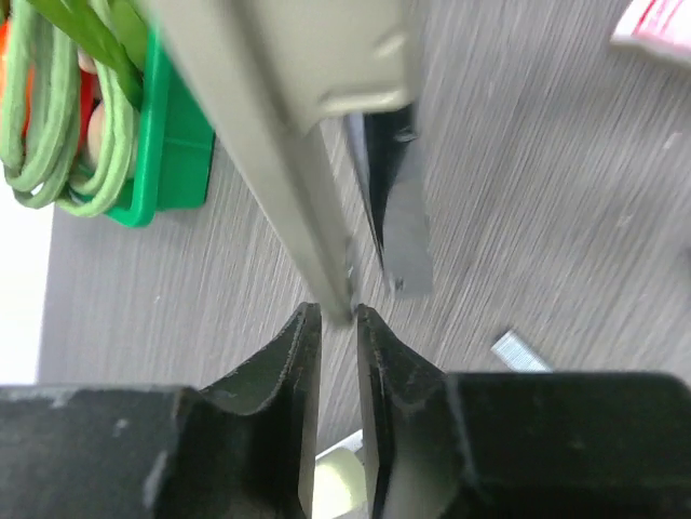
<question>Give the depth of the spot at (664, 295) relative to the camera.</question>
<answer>The spot at (664, 295) sits about 16.9 cm away.</answer>
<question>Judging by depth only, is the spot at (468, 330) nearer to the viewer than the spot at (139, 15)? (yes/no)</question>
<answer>yes</answer>
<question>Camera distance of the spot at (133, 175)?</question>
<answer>Roughly 27.6 cm.</answer>
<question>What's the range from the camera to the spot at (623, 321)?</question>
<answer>17.8 cm or so.</answer>
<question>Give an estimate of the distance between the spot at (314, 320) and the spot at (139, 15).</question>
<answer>23.6 cm</answer>
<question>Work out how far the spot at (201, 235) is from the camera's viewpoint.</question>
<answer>The spot at (201, 235) sits about 33.7 cm away.</answer>
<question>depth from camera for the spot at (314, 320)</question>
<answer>Maybe 12.6 cm.</answer>
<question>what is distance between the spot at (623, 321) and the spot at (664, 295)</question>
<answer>About 1.8 cm apart.</answer>
